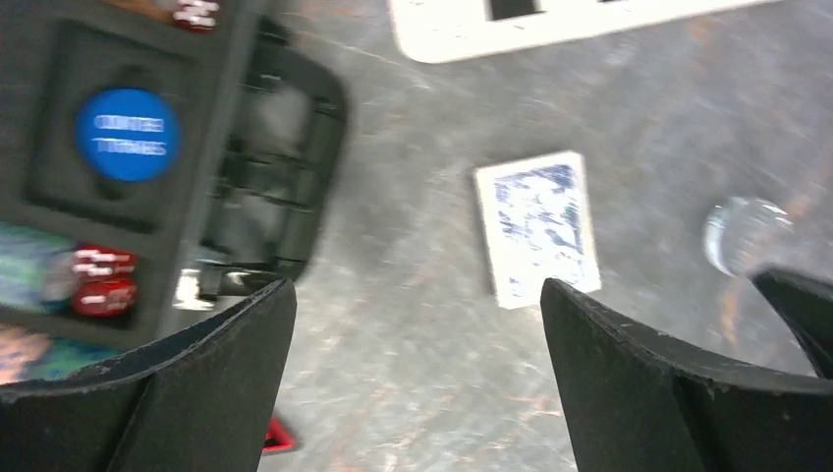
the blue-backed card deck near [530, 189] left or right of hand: right
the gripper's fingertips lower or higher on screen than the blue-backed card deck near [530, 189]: lower
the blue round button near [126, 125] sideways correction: left: 15.1 centimetres
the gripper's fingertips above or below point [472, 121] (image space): below
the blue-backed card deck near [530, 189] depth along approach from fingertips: 11.0 centimetres
